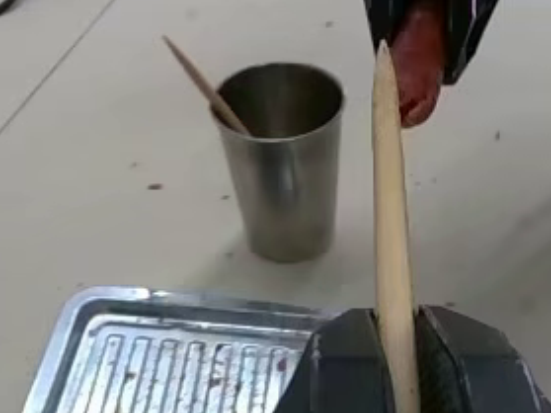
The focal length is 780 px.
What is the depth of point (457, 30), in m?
0.223
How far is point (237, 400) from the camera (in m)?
0.323
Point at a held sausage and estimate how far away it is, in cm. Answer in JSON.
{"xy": [421, 48], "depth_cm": 21.6}
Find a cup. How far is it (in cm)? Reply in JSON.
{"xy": [285, 161], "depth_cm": 33.9}
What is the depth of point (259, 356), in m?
0.337
